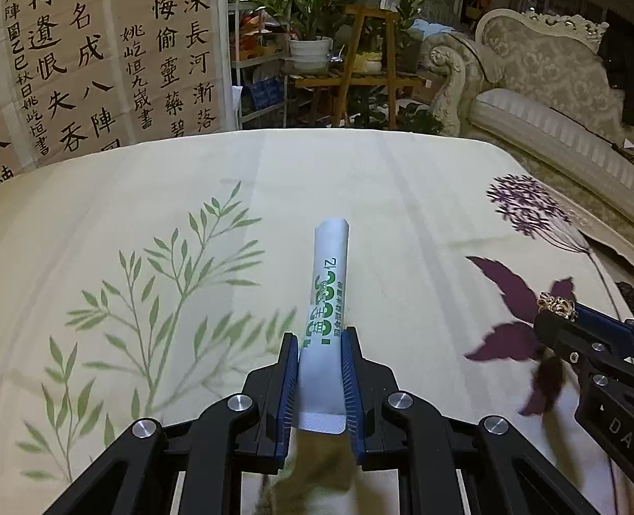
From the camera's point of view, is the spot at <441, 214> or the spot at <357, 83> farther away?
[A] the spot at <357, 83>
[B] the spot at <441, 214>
A
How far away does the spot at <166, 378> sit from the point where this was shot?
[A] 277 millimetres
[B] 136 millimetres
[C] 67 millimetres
B
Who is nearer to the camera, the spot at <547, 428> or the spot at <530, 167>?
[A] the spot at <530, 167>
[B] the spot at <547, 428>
B
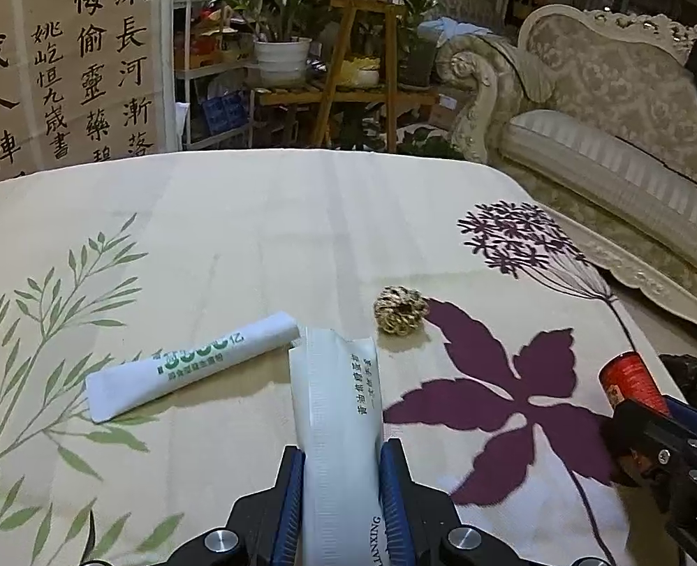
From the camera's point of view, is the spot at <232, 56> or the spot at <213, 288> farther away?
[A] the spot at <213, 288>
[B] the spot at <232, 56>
B
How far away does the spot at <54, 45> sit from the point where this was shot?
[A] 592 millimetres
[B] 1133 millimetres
A
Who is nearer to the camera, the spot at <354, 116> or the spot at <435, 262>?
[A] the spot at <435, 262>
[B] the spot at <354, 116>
A
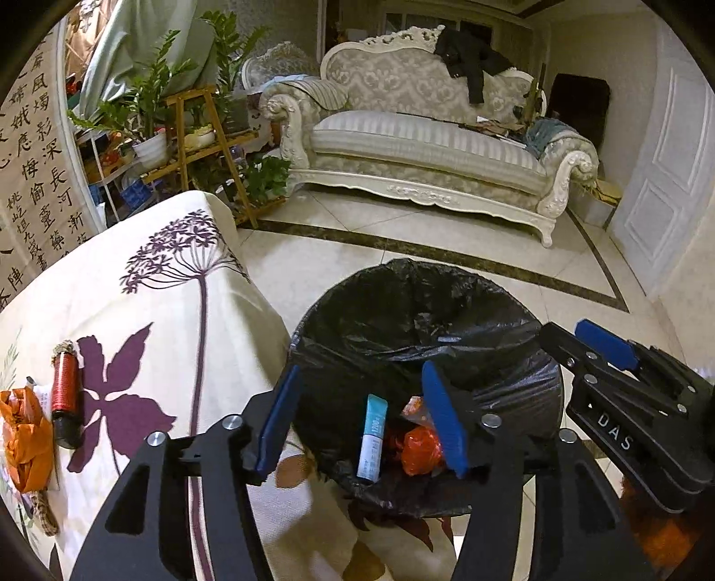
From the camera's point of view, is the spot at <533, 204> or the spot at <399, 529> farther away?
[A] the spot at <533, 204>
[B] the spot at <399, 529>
A
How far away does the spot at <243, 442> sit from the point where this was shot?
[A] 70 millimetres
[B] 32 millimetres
A
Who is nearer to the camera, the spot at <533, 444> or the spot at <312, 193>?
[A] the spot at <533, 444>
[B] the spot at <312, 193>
A
